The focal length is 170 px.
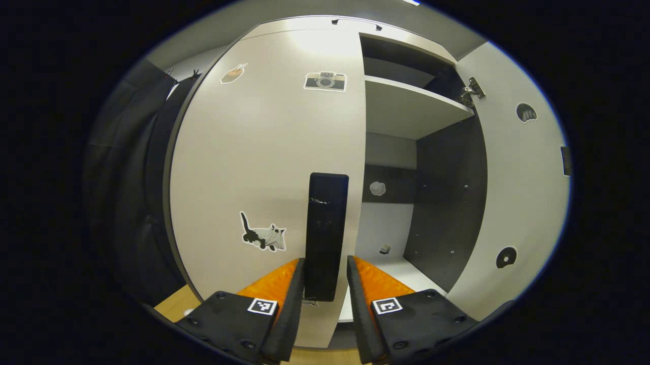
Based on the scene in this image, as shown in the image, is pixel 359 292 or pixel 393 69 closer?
pixel 359 292

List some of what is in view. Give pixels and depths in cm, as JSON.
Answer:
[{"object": "shelves", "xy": [406, 109], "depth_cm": 26.7}]

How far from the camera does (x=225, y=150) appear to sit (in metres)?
0.161

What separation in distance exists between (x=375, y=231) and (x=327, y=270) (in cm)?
37.4

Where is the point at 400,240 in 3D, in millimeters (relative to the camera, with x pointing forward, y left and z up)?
(463, -252, -208)

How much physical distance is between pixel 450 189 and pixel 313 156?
32.7 cm

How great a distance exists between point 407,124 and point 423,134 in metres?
0.088

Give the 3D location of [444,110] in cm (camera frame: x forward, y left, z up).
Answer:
(22.6, -24.1, 17.0)

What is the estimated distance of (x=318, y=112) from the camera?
0.162 m

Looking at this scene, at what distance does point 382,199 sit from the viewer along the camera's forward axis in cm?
45.5

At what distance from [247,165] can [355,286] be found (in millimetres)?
164

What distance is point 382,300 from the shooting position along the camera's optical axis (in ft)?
0.216

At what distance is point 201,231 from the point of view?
16.0 cm

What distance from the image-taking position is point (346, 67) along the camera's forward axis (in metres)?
0.163

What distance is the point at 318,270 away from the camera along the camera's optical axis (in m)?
0.129

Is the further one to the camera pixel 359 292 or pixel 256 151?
pixel 256 151

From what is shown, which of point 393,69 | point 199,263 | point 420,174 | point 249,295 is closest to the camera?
point 249,295

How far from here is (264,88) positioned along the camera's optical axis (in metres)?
0.161
